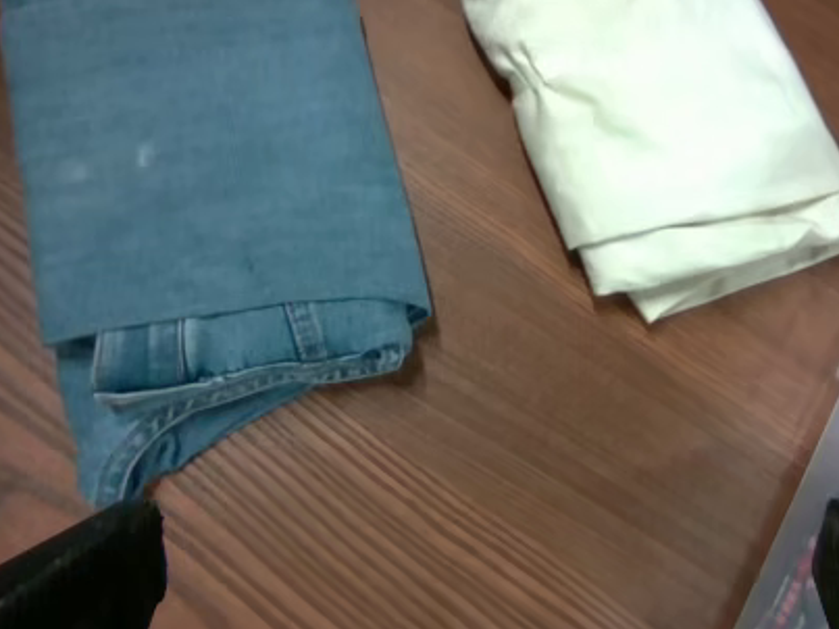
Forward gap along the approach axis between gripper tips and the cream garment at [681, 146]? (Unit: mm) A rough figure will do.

294

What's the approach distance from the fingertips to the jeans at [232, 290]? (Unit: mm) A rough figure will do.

204

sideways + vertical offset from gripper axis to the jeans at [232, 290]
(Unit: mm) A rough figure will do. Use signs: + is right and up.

[-118, -61]

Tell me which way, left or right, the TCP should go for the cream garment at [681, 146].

right

